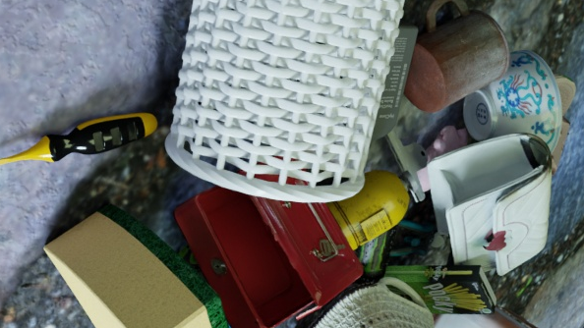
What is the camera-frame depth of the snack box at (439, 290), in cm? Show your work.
Edge pixels: (384, 276), (486, 276)
True size across the line of sight: about 13.2 cm
Size in pixels = 486 - 384 = 102 px
Focal length: about 900 px
Distance = focal length * true size / size in pixels = 900 * 13.2 / 102 = 116.5 cm
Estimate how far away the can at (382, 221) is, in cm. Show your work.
Edge pixels: (387, 171), (377, 276)
True size across the line of sight: about 12.9 cm
Size in pixels = sqrt((387 - 377)^2 + (276 - 171)^2) = 105 px
Distance = focal length * true size / size in pixels = 900 * 12.9 / 105 = 110.6 cm
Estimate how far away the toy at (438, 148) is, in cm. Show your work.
Edge pixels: (465, 128), (418, 183)
True size across the line of sight: about 9.1 cm
Size in pixels = sqrt((465 - 418)^2 + (183 - 128)^2) = 72 px
Distance = focal length * true size / size in pixels = 900 * 9.1 / 72 = 113.8 cm
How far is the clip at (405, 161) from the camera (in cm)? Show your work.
Edge pixels: (393, 128), (425, 198)
True size across the line of sight: about 9.3 cm
Size in pixels = sqrt((425 - 393)^2 + (198 - 128)^2) = 77 px
Distance = focal length * true size / size in pixels = 900 * 9.3 / 77 = 108.7 cm
